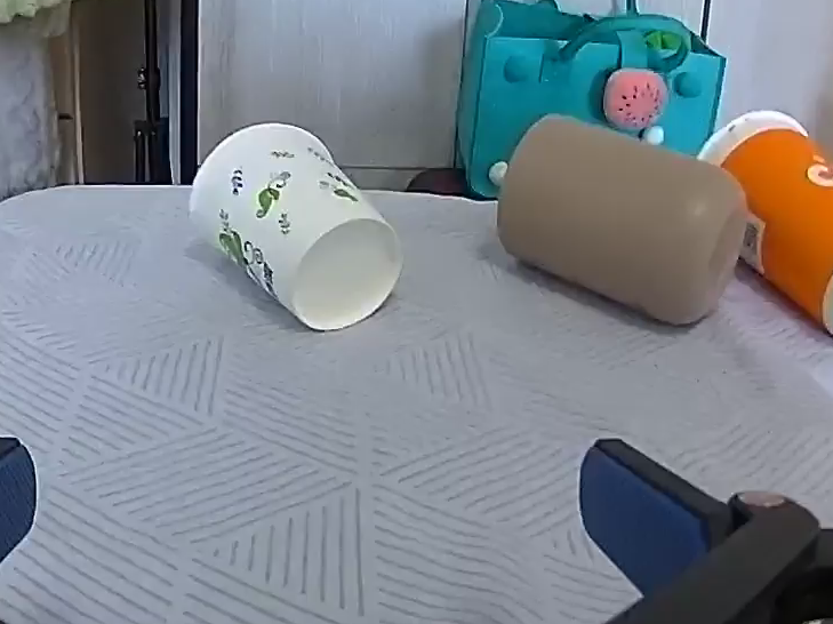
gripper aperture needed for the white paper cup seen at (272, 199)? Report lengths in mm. 56
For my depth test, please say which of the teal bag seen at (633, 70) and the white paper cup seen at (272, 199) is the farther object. teal bag
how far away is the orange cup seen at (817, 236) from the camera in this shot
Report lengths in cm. 35
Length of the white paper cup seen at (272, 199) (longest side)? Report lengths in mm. 98
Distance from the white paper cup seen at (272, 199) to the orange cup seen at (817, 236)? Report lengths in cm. 26
